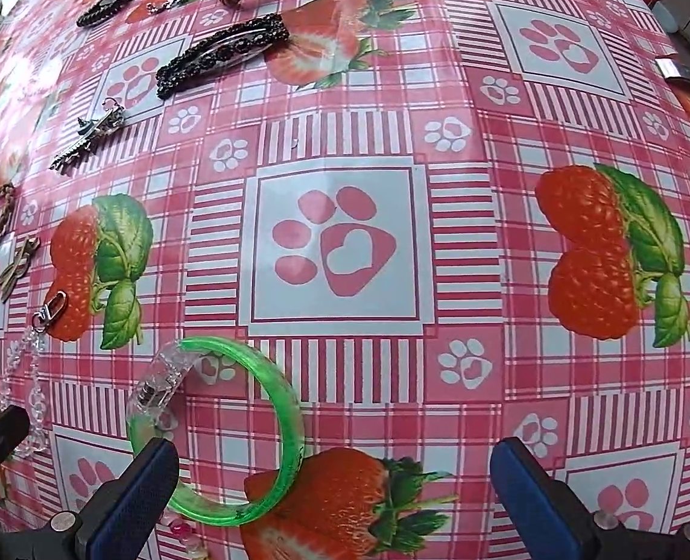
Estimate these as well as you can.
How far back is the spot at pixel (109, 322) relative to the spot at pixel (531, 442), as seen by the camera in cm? 3.5 cm
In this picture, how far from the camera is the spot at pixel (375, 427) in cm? 12.8 cm
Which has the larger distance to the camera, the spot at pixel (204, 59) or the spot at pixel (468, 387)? the spot at pixel (204, 59)
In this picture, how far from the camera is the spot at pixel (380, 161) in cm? 14.9 cm
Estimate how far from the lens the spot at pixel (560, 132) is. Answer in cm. 14.2 cm
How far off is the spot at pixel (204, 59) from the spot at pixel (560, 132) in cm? 18.3 cm
